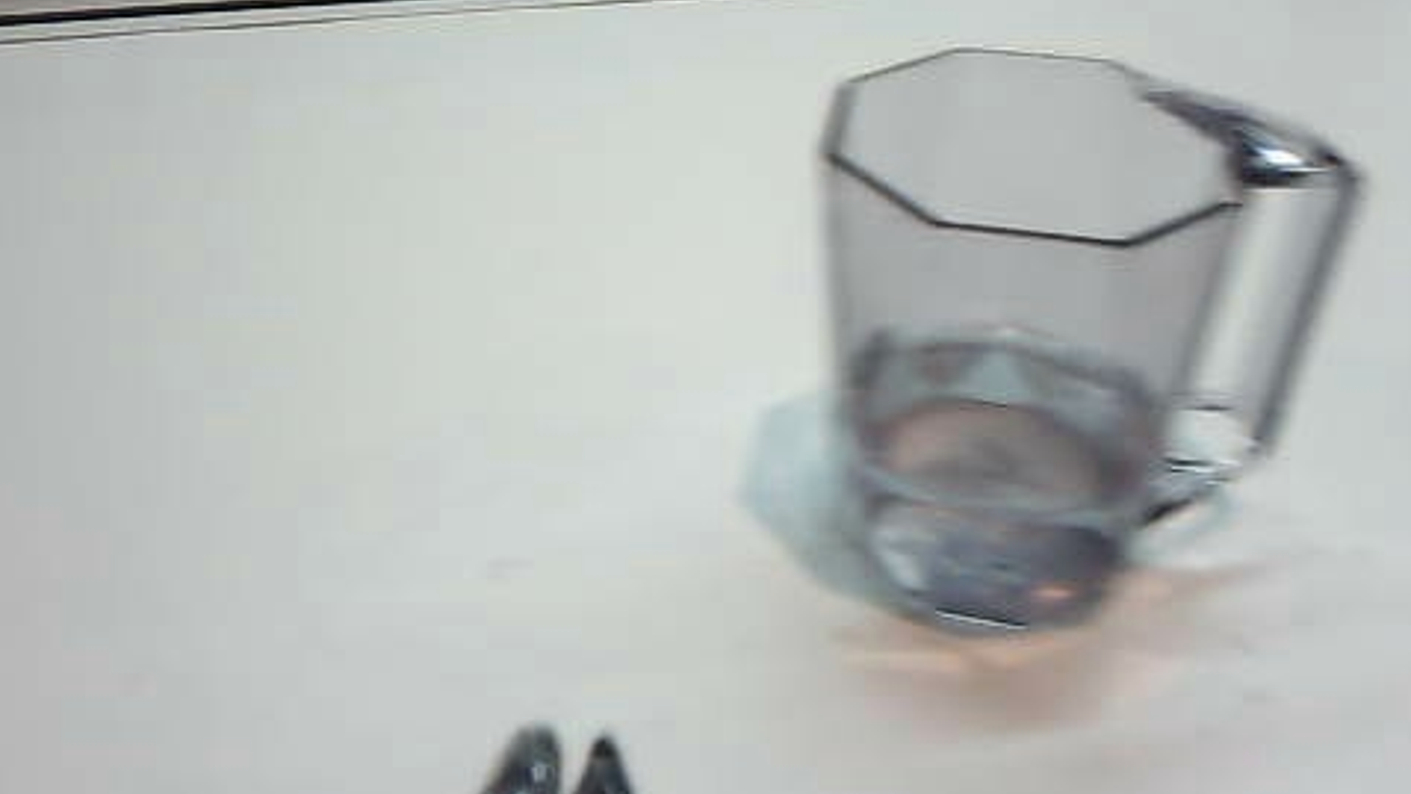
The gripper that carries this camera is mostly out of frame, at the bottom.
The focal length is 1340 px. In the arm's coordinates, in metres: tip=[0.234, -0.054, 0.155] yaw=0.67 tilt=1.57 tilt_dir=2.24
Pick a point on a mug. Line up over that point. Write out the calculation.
Mug: at (1078, 249)
Where the gripper would land: below the image
Error right in the image ~ 0.071 m
Error up in the image ~ 0.135 m
Image right, in the arm's axes = (cos(yaw), sin(yaw)) = (cos(0.67), sin(0.67)) = (0.784, 0.621)
Image up, in the arm's axes = (-sin(yaw), cos(yaw)) = (-0.621, 0.784)
Move = error right * image right + error up * image up = 0.071 * (0.784, 0.621) + 0.135 * (-0.621, 0.784) = (-0.028, 0.150) m
Goal = tip + move = (0.234, -0.054) + (-0.028, 0.150) = (0.206, 0.096) m
Distance to move = sqrt((-0.028)**2 + 0.150**2) = 0.153 m
Lined up to begin with (within 0.02 m)? 0.153 >= 0.02, so no
